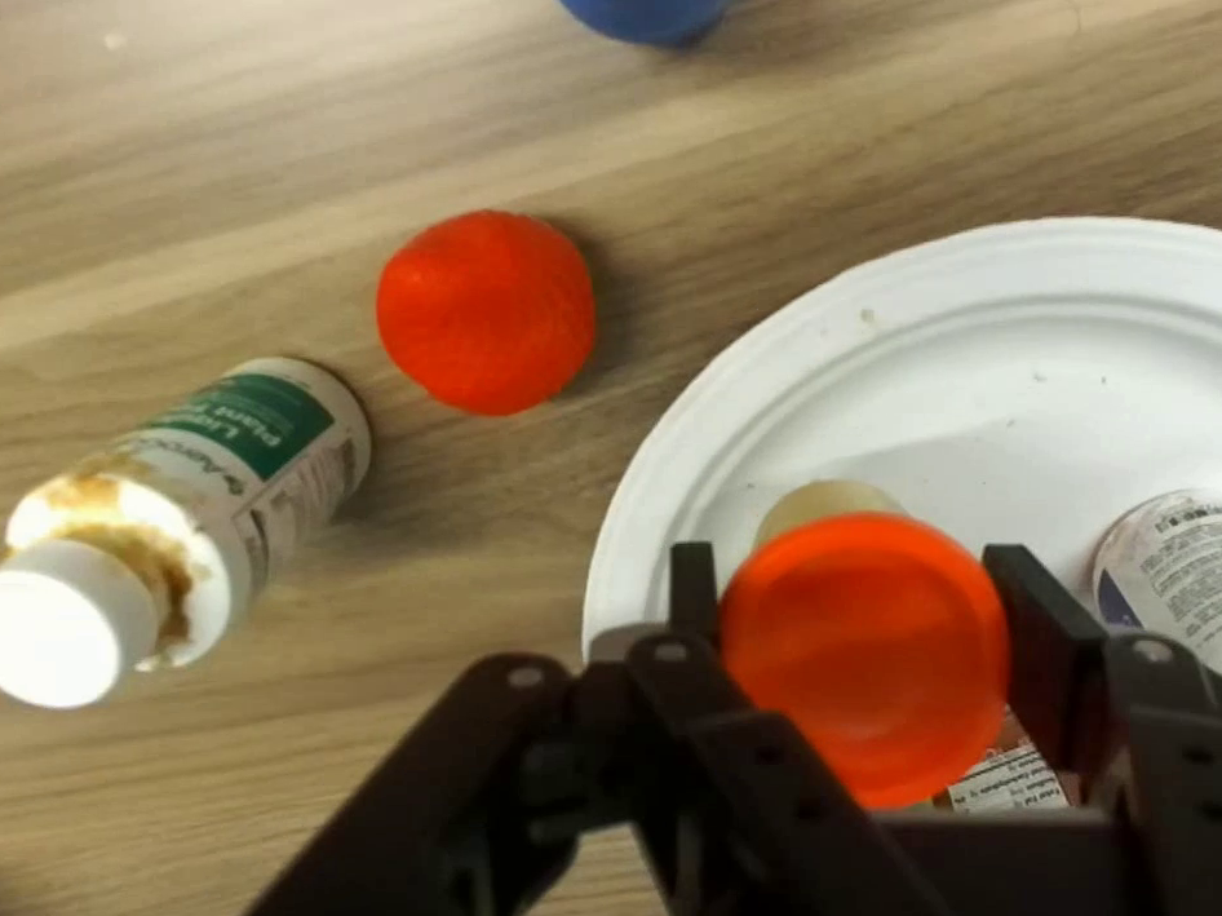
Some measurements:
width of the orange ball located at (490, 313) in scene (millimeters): 43
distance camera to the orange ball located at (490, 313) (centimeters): 18.2
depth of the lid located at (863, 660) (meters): 0.158
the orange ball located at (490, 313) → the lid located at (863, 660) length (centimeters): 9.4
